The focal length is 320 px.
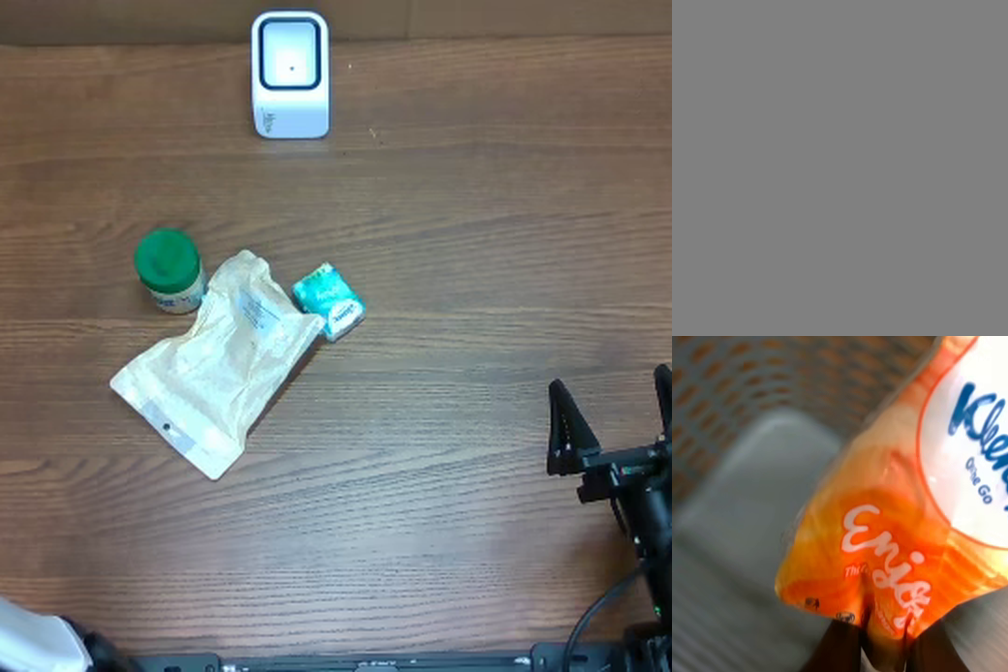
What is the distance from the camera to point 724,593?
0.375 meters

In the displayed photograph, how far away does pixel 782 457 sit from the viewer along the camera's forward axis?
40.7cm

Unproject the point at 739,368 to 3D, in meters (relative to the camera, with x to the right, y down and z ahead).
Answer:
(-0.099, -0.134, 0.320)

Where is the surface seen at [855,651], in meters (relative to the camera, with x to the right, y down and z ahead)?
(0.003, 0.031, 0.065)

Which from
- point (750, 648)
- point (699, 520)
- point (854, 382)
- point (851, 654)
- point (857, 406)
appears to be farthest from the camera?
point (699, 520)

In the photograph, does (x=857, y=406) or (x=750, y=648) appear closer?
(x=857, y=406)

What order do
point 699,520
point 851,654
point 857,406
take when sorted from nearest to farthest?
point 851,654
point 857,406
point 699,520

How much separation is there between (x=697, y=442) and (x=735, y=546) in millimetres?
125

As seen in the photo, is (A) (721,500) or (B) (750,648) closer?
(B) (750,648)

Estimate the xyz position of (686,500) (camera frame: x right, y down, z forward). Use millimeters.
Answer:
(-175, -5, 380)

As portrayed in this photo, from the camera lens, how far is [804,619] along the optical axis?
369 mm

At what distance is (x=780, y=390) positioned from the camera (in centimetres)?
37.2

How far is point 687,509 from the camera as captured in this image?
38.5 cm

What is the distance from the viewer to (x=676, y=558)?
380 millimetres

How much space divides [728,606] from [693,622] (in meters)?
0.040

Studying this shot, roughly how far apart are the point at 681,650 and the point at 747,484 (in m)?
0.199

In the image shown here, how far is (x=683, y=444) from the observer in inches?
12.90

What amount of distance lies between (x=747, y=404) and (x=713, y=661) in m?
0.291

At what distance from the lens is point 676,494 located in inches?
14.23

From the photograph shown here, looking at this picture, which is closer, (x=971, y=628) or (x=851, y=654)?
(x=851, y=654)

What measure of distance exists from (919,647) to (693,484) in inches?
14.46

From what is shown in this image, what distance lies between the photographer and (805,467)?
406 millimetres

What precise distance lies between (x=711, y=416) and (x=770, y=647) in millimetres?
259
